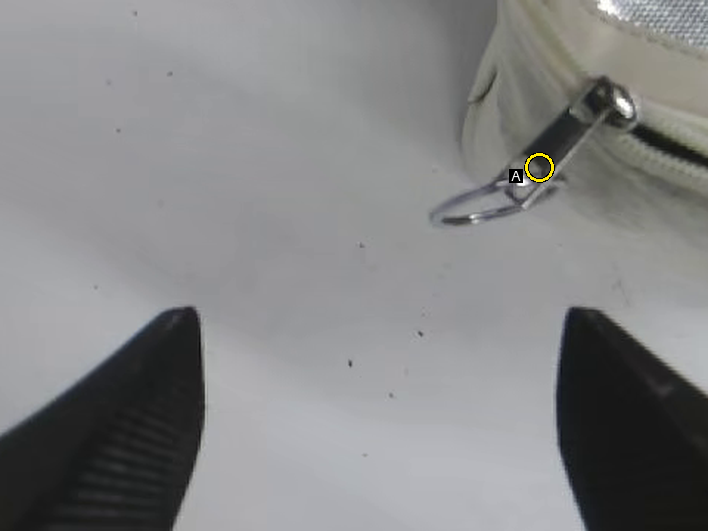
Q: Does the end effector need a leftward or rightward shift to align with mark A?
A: Easy: right.
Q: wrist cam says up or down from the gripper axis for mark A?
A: Shift up, then it points at mark A.
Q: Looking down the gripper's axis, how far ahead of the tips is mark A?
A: Roughly 0.04 meters.
